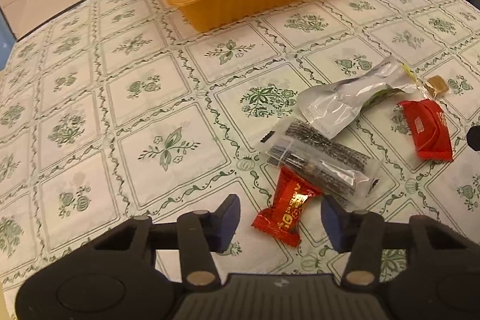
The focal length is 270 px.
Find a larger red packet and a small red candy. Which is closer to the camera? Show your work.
Larger red packet: pixel (429, 130), depth ~ 20.7 cm
Small red candy: pixel (288, 214), depth ~ 17.2 cm
Comparison: 17.2 < 20.7
Closer to the camera: small red candy
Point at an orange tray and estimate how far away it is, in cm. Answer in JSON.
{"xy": [251, 2], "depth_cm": 29.4}
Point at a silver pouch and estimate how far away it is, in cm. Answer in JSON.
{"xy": [335, 104], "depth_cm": 22.1}
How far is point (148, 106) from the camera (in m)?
0.24
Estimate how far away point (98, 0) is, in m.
0.38
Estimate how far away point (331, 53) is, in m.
0.28
